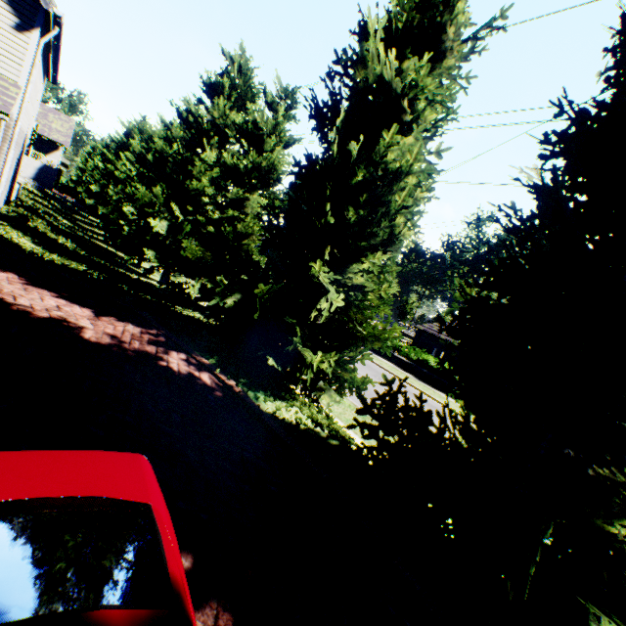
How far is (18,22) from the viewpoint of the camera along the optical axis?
9227 mm

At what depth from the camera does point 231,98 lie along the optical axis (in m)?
14.7

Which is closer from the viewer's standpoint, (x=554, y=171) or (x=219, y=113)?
(x=554, y=171)

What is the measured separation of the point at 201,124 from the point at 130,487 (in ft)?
55.8

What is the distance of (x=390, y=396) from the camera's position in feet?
17.9

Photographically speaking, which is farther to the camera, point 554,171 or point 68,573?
point 554,171

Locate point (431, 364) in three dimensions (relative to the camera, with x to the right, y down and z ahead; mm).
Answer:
(8899, 3845, 23438)

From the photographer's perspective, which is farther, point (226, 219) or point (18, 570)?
point (226, 219)

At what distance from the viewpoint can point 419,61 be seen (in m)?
7.07

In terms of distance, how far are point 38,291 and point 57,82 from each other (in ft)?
58.5

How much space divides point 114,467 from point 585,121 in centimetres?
553

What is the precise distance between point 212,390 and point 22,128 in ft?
49.6

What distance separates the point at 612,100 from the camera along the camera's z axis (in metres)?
3.35

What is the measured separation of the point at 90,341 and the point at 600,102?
25.8 feet

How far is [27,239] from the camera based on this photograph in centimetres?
1095

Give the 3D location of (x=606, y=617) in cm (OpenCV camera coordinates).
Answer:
(262, 272, 279)

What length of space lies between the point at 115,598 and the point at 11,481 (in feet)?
3.26

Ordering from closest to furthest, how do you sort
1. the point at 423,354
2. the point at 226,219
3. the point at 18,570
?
the point at 18,570
the point at 226,219
the point at 423,354

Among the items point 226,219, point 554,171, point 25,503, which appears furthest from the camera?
point 226,219

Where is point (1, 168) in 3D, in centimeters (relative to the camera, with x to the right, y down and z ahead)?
(-1019, -472, 1023)

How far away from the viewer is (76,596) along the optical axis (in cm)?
116

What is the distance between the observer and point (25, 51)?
374 inches

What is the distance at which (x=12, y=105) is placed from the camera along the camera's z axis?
9109mm
